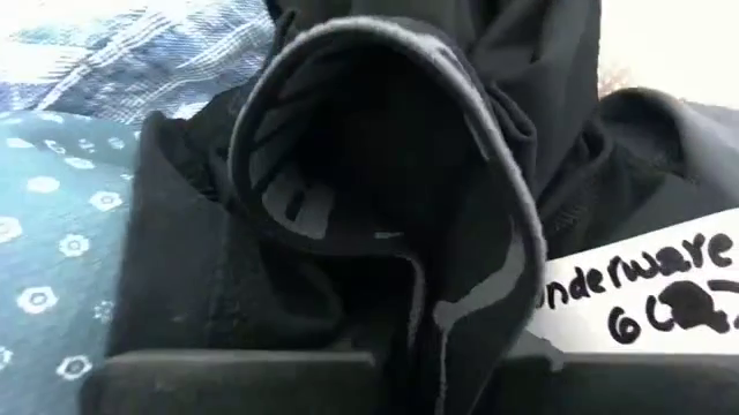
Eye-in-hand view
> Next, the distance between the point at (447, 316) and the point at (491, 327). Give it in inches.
0.5 inches
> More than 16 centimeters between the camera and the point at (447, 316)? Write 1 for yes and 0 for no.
0
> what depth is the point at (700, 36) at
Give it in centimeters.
26.8 centimeters
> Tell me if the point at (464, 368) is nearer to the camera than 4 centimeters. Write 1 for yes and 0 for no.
0
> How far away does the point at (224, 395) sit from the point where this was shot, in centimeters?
3.5 centimeters
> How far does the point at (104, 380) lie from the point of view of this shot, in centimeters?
3.4 centimeters
